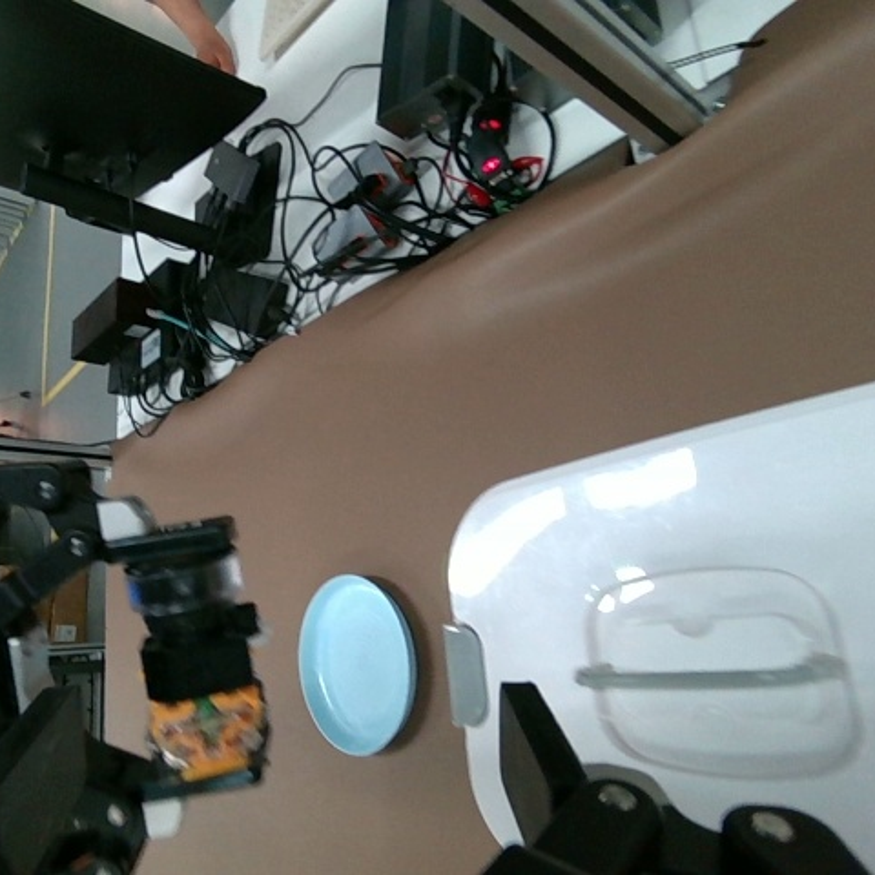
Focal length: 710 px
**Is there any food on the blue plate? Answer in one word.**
No

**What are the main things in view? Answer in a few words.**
Blue plate, white lid, robot arm, monitor, tangled cables

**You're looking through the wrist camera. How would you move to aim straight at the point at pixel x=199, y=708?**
26mm to the left / 14mm down

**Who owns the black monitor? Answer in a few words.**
Can't tell from the photo

